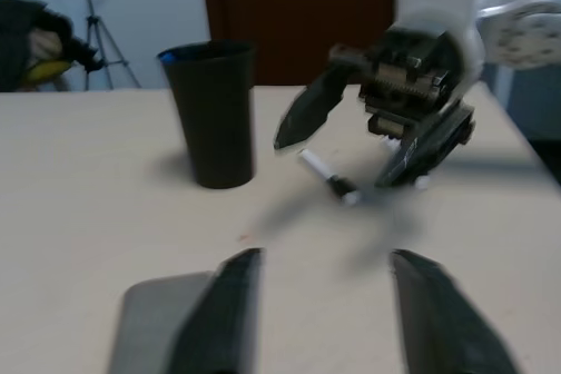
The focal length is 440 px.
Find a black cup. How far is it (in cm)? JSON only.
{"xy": [209, 75], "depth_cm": 33.3}
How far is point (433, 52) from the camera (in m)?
0.26
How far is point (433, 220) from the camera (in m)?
0.33
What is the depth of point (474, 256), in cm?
28.8
